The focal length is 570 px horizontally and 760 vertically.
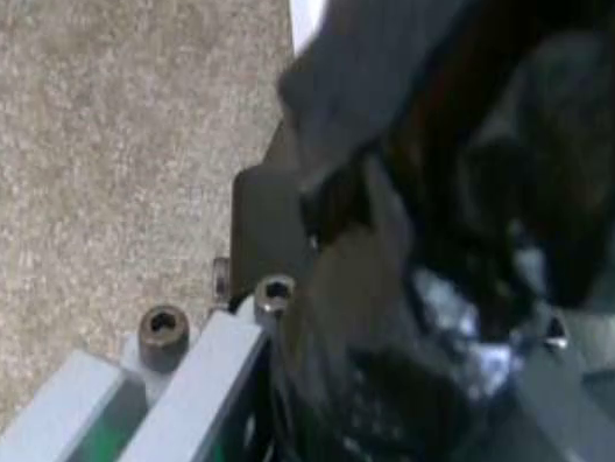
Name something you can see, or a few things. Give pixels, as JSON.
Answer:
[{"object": "bag", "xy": [444, 88]}]

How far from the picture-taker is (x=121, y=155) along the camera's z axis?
0.257 m

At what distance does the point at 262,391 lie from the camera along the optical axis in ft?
0.285

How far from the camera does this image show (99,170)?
0.254 m

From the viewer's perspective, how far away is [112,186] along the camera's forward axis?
0.843 feet

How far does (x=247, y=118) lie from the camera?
28.2cm

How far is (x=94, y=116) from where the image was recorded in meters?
0.250

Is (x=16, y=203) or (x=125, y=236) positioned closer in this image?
(x=16, y=203)

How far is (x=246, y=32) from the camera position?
276 millimetres

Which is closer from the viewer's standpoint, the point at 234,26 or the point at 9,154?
the point at 9,154

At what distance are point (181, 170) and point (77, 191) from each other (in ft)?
0.160

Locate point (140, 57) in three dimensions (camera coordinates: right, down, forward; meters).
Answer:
(-0.078, -0.060, 0.255)

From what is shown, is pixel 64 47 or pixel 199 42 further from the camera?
pixel 199 42

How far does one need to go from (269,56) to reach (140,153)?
75 mm

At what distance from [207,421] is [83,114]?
204mm

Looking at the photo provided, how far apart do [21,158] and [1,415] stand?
0.087 meters

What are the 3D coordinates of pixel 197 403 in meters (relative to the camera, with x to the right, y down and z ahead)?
(-0.015, 0.017, 0.075)

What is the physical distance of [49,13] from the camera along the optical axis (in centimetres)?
23.6
